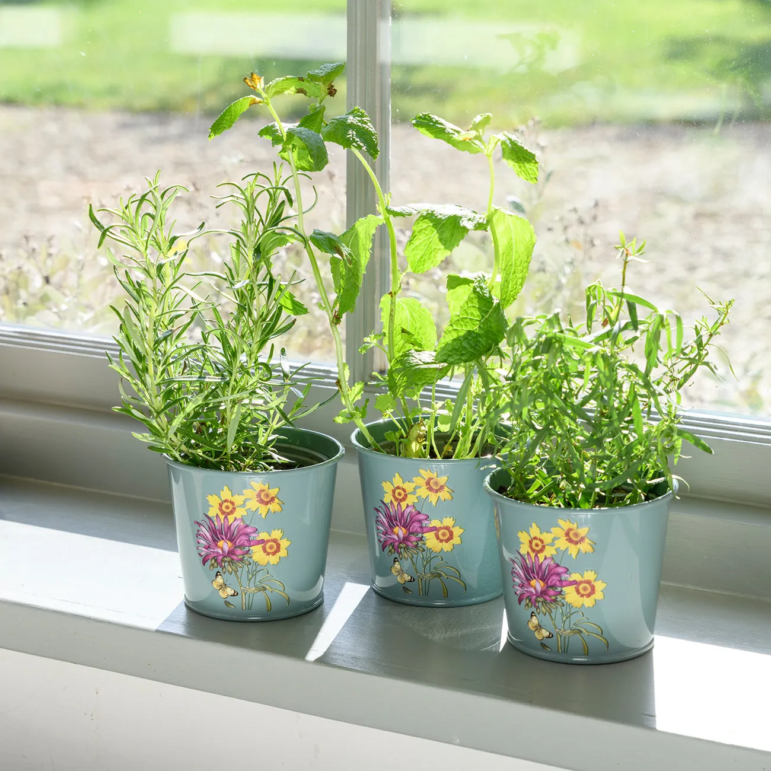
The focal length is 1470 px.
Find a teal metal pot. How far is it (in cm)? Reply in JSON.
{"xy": [580, 575], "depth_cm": 99.2}
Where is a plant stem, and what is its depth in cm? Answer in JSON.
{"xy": [324, 292], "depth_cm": 108.0}
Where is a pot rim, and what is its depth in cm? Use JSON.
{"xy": [579, 512], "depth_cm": 98.0}
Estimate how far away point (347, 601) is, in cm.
113.3
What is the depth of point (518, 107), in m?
1.217
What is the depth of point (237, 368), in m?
1.064
